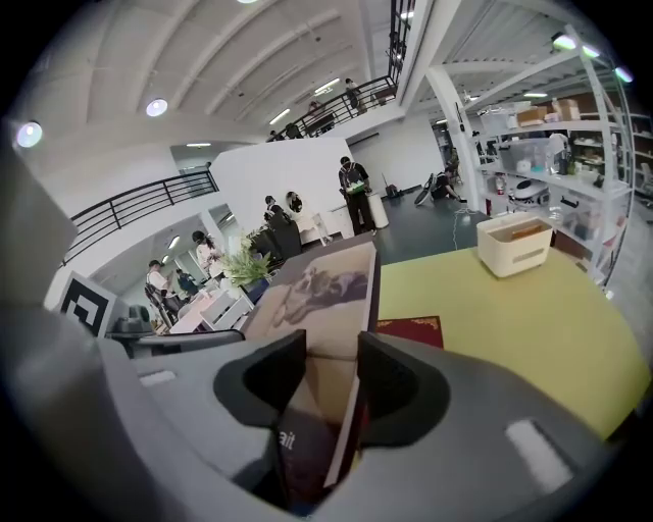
Looking at this photo, is point (206,206) or the cover at (317,291) farther from where the picture was taken? Point (206,206)
How far is it from point (251,158) over to the dark red book at (413,329)? A rough figure will do. 4.4 metres
How far would I have to move to get from point (198,216) to point (390,179) in a straight line? A rough figure will do. 6.0 metres
